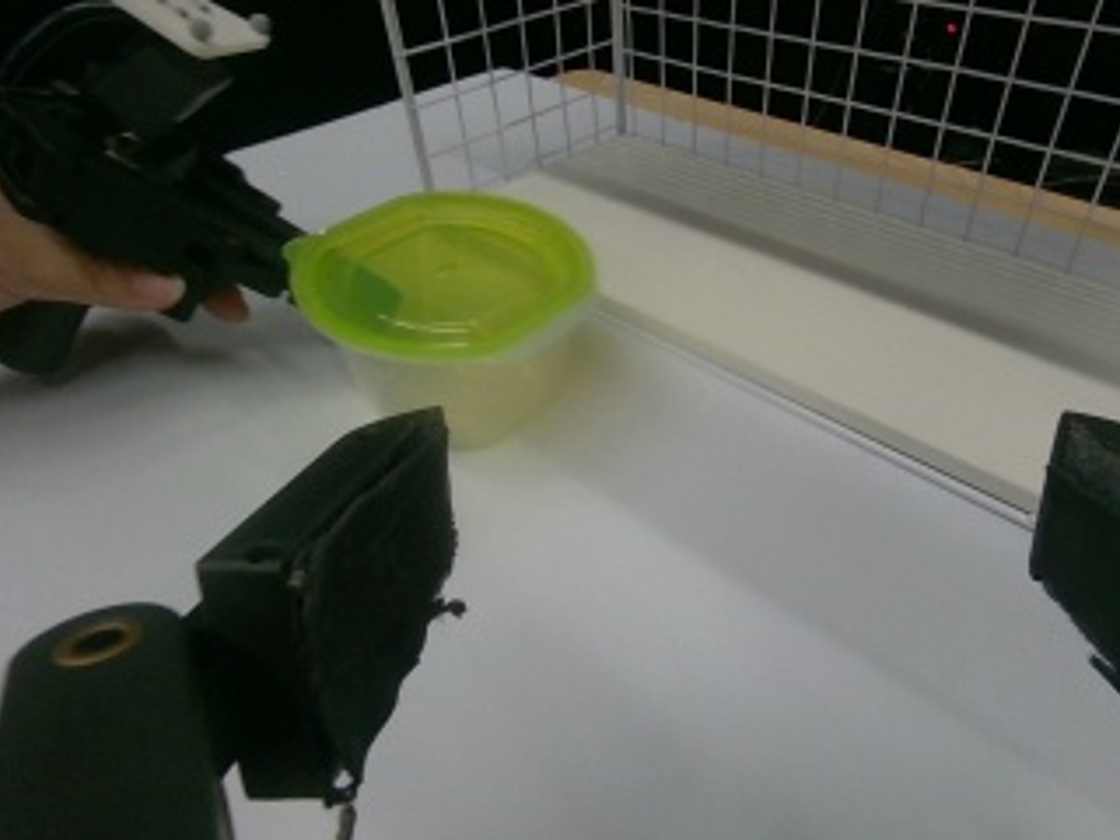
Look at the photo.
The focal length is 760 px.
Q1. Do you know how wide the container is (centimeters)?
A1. 10.0 centimetres

